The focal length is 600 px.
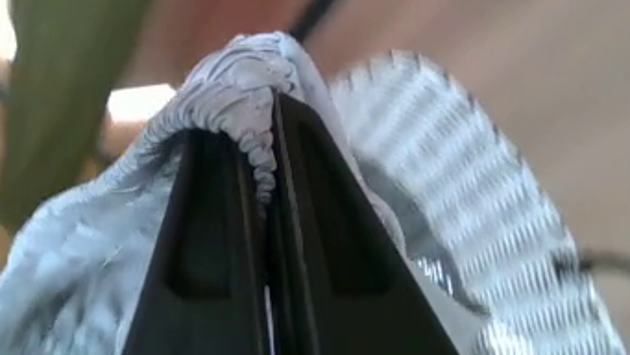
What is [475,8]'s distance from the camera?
2.419 ft

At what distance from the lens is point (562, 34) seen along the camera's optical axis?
0.750 metres

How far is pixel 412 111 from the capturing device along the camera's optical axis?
27.23 inches

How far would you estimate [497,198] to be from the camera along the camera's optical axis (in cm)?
66.3

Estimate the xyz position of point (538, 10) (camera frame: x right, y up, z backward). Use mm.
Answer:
(251, 192, -729)

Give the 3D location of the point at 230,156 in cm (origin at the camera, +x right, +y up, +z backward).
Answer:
(-1.5, 0.4, -10.7)

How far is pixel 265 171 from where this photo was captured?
0.105 meters

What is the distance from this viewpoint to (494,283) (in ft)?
2.258

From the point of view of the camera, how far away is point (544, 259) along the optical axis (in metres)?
0.634

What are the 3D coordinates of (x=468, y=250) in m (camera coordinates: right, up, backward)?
(0.166, -0.080, -0.717)

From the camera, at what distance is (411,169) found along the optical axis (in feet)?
2.440

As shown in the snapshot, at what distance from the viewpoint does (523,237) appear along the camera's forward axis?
653 millimetres
